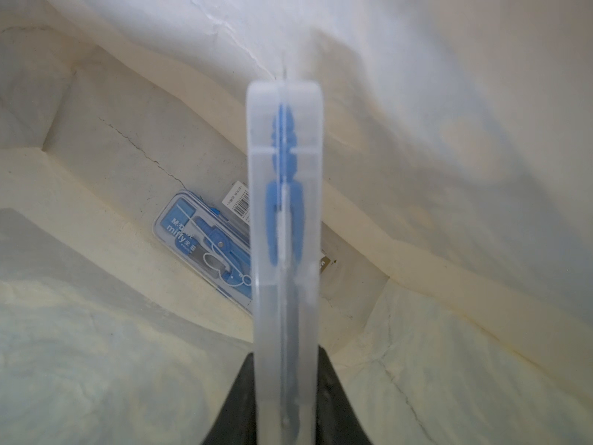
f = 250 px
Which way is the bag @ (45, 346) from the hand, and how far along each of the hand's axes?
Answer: 93 mm to the left; 5 mm up; 2 mm forward.
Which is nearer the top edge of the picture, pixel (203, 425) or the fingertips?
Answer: The fingertips.
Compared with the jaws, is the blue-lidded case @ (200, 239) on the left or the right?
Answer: Left.
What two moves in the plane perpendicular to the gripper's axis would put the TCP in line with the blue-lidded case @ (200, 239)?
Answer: 79 mm to the left; 28 mm down.
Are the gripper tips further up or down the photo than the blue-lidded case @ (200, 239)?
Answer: Down.
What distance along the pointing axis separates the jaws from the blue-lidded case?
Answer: 133 mm.
